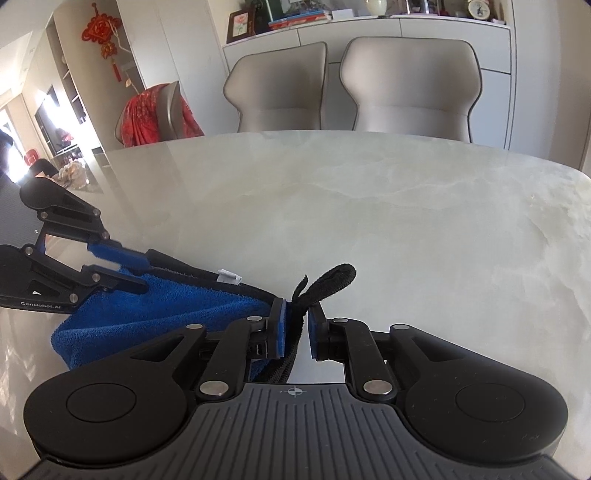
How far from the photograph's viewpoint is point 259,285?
20.5 cm

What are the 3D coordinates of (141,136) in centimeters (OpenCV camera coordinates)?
(-71.2, -49.5, 106.8)

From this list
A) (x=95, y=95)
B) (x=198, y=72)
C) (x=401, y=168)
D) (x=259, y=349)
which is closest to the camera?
(x=259, y=349)

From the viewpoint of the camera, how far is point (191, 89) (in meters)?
1.363

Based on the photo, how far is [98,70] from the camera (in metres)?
2.099

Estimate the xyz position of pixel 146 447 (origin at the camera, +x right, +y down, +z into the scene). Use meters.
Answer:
(-0.028, 0.038, 0.036)

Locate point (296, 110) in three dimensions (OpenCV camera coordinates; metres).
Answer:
(0.001, -0.504, 0.962)

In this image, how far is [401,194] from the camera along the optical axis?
25.2 cm

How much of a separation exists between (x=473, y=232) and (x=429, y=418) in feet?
0.658

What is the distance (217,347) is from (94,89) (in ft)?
11.703

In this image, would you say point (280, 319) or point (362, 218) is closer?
point (280, 319)

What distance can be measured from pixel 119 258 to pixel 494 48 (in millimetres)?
1177

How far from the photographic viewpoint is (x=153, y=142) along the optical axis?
3.555ft

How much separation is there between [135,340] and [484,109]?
3.912 feet

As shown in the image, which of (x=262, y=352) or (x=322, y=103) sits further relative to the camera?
(x=322, y=103)

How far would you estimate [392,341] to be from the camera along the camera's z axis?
0.082m

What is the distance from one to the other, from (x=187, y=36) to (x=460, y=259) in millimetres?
1620

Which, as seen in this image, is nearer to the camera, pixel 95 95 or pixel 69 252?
pixel 69 252

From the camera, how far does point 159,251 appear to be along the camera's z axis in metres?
0.264

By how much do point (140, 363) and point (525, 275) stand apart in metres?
0.234

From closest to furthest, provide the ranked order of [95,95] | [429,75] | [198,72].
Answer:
[429,75] < [198,72] < [95,95]

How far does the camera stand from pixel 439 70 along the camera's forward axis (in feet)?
2.154

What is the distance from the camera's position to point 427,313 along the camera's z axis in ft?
0.523
